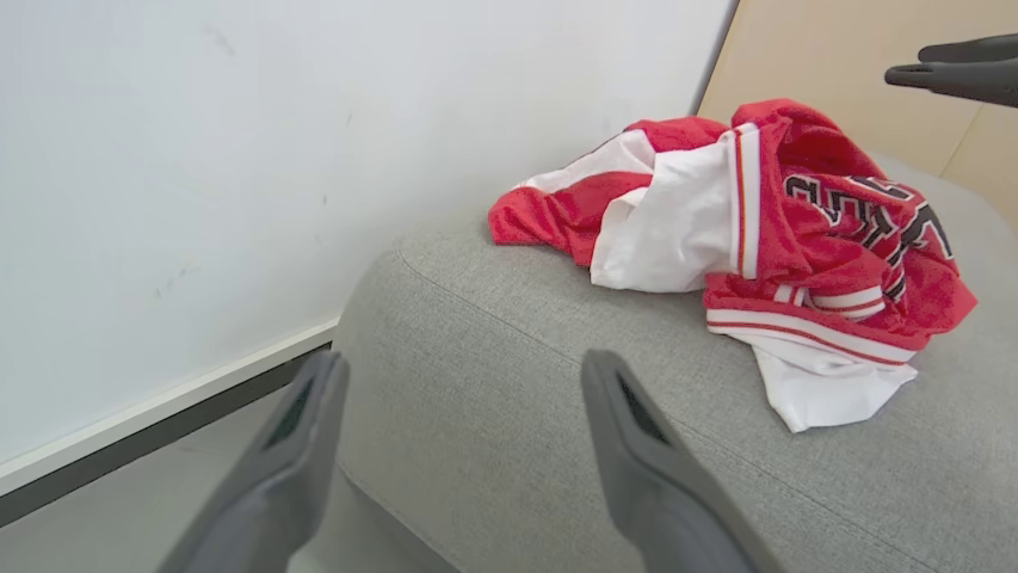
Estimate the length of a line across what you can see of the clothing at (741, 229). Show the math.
True size ≈ 25.1 cm
Edges: (604, 143), (924, 345)
Size in the image = √((924 − 604)² + (345 − 143)²) = 378 px
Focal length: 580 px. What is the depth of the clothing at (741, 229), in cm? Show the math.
Depth = focal length × true size ÷ size in the image = 580 × 25.1 ÷ 378 = 38.5 cm
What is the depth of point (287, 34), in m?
0.56
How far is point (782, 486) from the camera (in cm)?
33.3
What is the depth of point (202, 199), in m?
0.57
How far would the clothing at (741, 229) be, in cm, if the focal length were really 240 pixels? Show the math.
Depth = focal length × true size ÷ size in the image = 240 × 25.1 ÷ 378 = 15.9 cm
